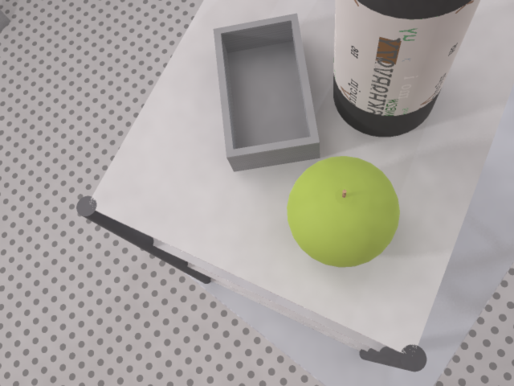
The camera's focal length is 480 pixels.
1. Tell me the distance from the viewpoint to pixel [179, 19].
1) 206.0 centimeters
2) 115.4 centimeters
1
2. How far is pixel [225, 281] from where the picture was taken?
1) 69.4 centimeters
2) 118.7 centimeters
1
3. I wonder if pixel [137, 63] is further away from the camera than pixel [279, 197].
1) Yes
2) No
1
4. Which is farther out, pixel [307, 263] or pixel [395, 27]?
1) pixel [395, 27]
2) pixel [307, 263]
2
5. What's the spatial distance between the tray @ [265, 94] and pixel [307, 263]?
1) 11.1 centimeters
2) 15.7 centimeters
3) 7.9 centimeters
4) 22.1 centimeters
2
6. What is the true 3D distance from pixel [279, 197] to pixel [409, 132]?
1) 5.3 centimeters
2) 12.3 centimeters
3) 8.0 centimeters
2
